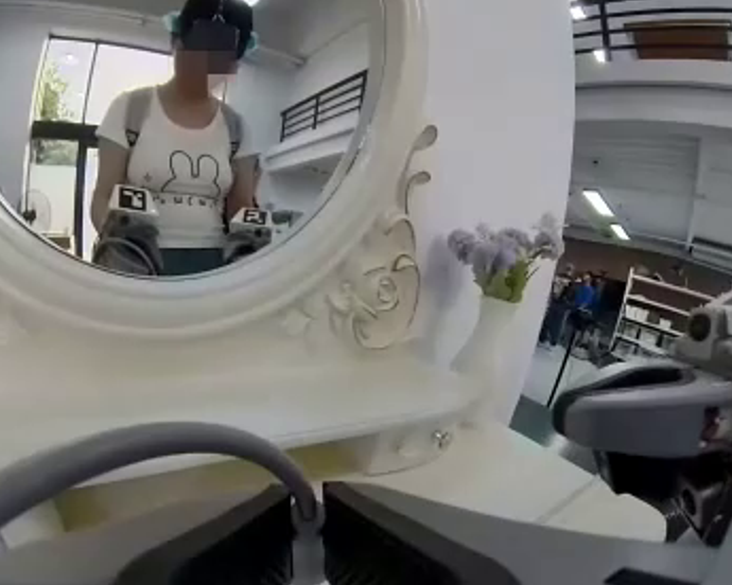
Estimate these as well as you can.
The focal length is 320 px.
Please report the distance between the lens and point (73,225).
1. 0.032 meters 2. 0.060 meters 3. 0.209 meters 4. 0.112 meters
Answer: 3
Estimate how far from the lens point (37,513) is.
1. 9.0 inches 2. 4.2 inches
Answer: 2
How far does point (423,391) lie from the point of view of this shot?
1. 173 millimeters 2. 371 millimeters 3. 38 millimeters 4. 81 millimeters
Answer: 2
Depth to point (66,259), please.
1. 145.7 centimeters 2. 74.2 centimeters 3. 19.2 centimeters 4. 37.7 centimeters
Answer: 3
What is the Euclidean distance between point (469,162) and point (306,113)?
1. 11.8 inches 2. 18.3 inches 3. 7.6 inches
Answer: 1
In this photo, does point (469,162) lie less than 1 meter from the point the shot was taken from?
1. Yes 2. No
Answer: 1
